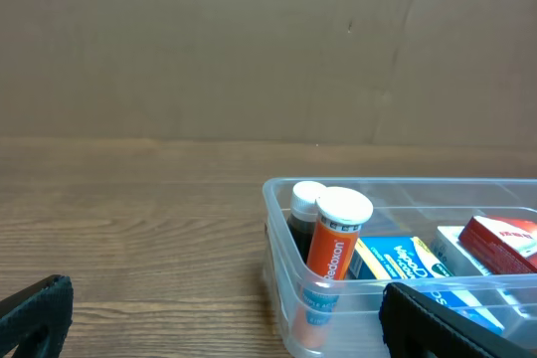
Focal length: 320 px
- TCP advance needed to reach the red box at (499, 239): 0.159 m
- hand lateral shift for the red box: 0.240 m right
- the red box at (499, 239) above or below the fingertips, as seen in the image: Above
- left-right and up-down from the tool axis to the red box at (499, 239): 0.240 m right; 0.097 m down
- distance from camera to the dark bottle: 0.255 m
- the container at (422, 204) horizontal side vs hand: Right
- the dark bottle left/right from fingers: 0.065 m right
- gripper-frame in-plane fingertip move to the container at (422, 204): 0.204 m right; 0.097 m down
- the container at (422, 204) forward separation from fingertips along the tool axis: 0.219 m
